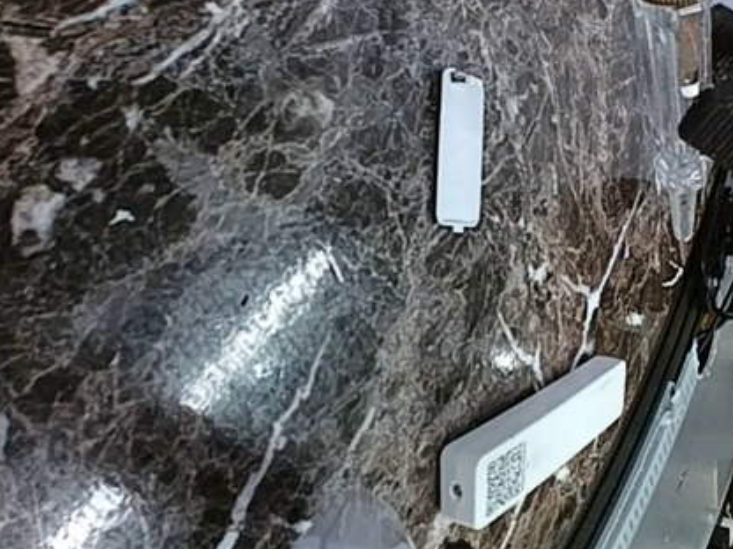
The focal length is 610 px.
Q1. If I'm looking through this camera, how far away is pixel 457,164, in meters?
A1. 0.226m

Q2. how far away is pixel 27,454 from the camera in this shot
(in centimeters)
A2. 12.7cm

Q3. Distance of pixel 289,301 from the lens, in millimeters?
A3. 181mm

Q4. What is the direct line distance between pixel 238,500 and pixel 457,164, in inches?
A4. 5.6in

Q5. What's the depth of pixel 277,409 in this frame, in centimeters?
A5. 18.1cm

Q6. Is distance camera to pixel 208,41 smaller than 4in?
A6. no

